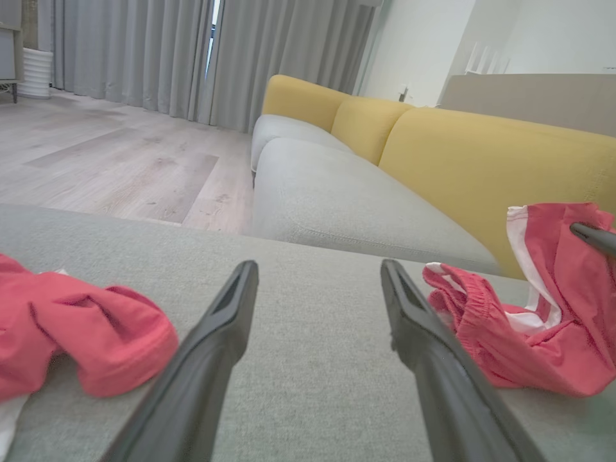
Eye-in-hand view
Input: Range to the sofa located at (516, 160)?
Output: 82 cm
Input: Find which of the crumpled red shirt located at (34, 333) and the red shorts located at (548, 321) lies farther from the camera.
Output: The red shorts
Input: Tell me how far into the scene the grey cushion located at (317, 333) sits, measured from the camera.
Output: 26 cm
